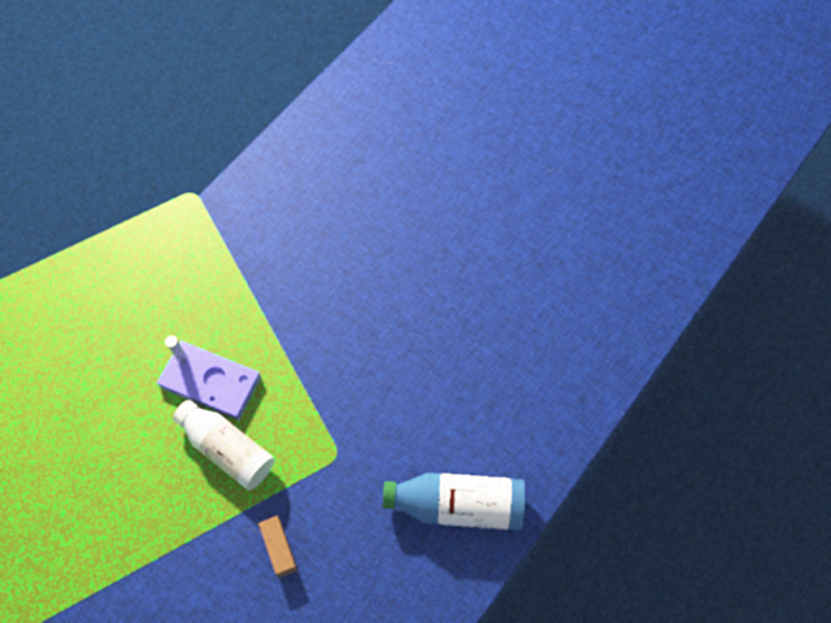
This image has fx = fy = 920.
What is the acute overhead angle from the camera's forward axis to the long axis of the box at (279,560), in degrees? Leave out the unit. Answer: 22
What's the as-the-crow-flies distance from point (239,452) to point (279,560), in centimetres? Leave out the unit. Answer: 12.6
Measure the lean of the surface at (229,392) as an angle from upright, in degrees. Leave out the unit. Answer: 89
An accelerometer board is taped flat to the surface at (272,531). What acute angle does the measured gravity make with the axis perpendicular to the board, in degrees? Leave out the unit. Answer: 0
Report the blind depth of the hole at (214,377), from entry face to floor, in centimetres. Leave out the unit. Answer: 0.6
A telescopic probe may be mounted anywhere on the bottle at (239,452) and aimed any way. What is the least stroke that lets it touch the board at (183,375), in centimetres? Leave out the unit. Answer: 0.7
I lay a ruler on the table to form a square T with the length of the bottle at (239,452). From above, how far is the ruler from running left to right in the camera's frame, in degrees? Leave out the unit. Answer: 52
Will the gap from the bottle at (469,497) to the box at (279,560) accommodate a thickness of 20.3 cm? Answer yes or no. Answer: no
